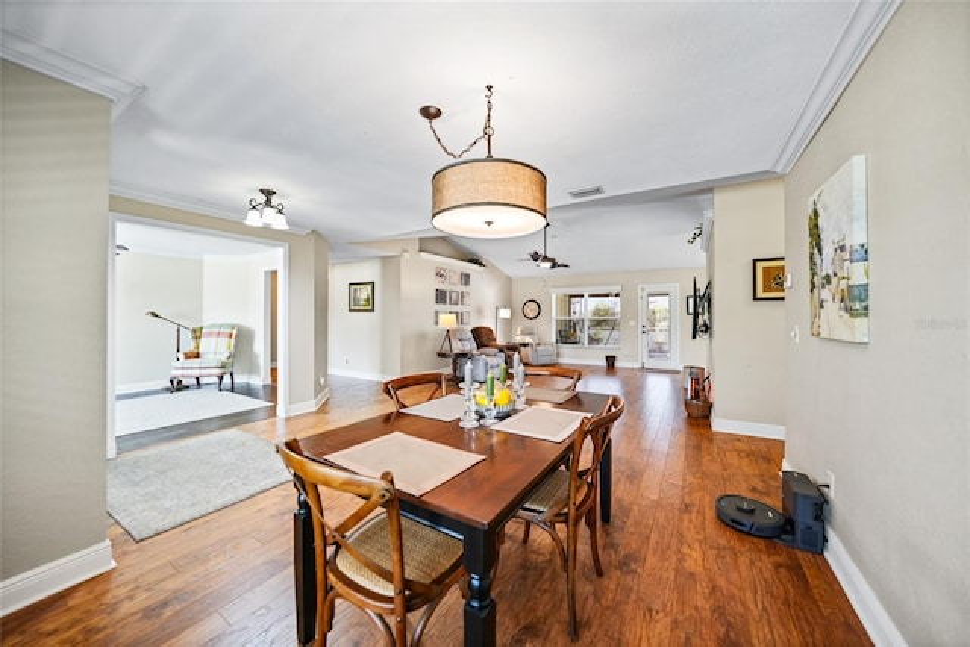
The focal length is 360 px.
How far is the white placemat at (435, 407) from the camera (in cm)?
201.6
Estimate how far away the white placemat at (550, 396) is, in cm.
230.3
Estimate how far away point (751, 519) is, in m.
2.070
